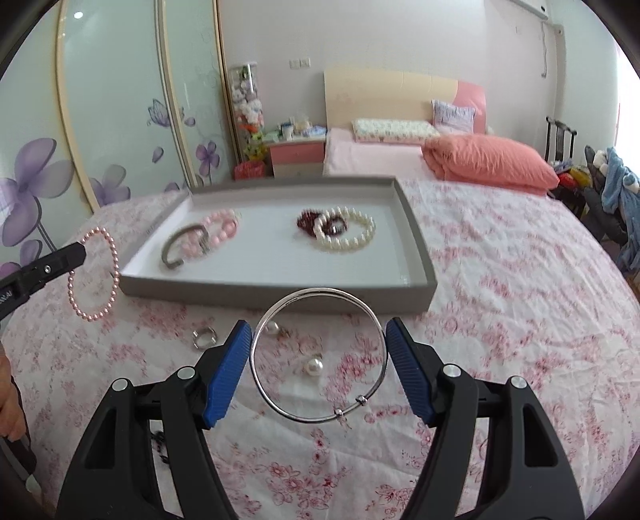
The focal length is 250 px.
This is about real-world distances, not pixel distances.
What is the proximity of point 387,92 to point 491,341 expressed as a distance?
7.042 ft

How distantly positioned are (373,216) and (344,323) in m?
0.16

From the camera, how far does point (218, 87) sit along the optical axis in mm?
1612

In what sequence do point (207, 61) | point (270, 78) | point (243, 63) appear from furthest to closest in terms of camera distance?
point (270, 78), point (243, 63), point (207, 61)

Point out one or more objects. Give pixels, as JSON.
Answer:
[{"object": "thin silver bangle", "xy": [315, 356]}, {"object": "silver ring", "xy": [205, 337]}]

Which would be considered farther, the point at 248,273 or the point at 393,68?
the point at 393,68

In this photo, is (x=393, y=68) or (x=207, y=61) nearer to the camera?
(x=207, y=61)

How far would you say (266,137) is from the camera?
1858 mm

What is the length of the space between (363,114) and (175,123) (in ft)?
4.80

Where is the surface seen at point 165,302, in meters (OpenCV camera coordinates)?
(-0.158, 0.043, 0.214)

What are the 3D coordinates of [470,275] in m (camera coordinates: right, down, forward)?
(0.151, 0.015, 0.215)

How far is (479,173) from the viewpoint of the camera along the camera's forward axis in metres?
0.89

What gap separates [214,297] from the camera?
7.65 inches

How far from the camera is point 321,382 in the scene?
0.15 meters

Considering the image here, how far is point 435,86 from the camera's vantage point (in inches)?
61.32

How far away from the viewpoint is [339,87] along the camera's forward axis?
5.522ft

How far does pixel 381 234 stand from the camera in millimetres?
272

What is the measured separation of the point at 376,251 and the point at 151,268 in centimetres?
26.7
